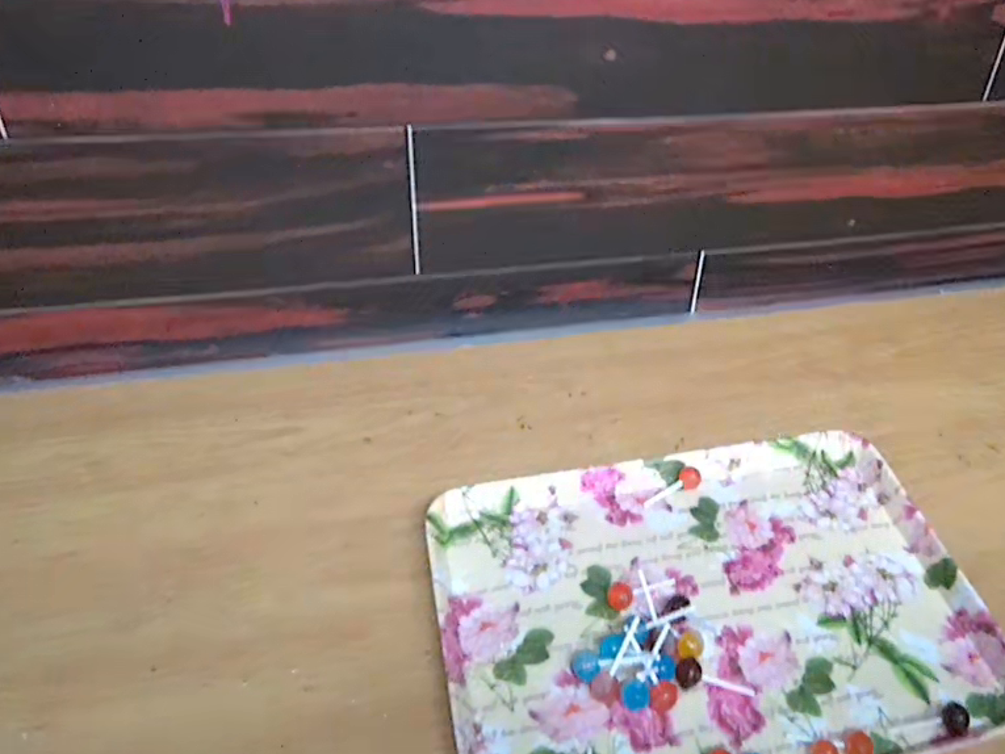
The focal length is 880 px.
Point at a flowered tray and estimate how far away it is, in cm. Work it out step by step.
Pixel: (832, 657)
Edges: (449, 686), (959, 572)
Span in pixels = √((959 − 449)² + (686 − 572)²) = 523 px
Physical span ≈ 29.3 cm
Distance = focal length × physical span ÷ span in pixels = 880 × 29.3 ÷ 523 = 49.3 cm
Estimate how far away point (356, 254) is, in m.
0.601
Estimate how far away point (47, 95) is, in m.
0.484
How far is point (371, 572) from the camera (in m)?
0.485
